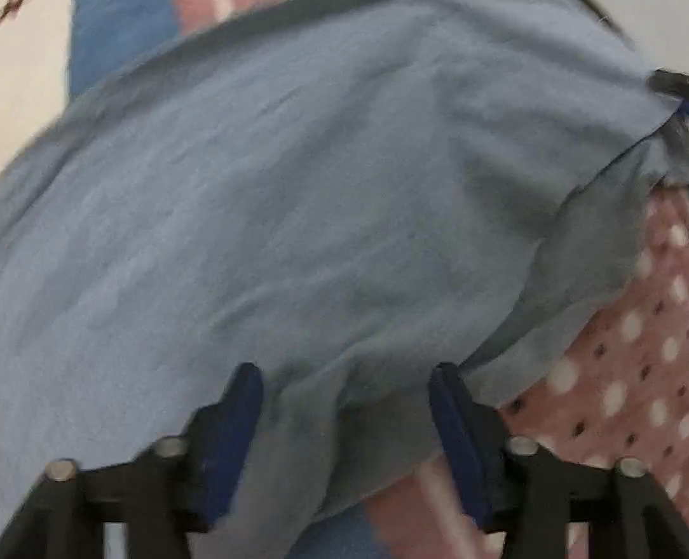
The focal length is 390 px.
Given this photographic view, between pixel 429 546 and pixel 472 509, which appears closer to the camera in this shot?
pixel 472 509

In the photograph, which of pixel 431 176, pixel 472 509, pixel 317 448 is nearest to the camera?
pixel 472 509

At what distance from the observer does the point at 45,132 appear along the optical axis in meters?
0.144

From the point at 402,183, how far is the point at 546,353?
0.326ft

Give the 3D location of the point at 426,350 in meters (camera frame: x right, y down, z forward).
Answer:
(0.032, 0.029, 0.152)

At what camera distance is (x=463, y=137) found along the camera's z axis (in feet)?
0.587

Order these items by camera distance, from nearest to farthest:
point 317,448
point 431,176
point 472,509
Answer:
1. point 472,509
2. point 317,448
3. point 431,176

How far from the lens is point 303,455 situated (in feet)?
0.429

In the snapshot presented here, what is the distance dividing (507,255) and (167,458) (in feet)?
0.505

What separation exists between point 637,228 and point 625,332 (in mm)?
58

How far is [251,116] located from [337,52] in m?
0.059

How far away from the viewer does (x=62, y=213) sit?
0.145 metres

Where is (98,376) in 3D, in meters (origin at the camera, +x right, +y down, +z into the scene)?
(-0.104, 0.042, 0.138)

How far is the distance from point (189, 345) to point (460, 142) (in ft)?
0.508

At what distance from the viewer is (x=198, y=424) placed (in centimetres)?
8.5

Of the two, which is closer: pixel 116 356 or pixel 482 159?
pixel 116 356

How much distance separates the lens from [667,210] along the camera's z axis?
19.2cm

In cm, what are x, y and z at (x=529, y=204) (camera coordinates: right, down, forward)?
(8.9, -3.6, 17.0)

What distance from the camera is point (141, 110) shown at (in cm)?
16.1

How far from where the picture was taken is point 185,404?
14.1 centimetres

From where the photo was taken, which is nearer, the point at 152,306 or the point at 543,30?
the point at 152,306

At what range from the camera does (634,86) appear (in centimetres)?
18.3

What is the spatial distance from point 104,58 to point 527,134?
25.2 centimetres
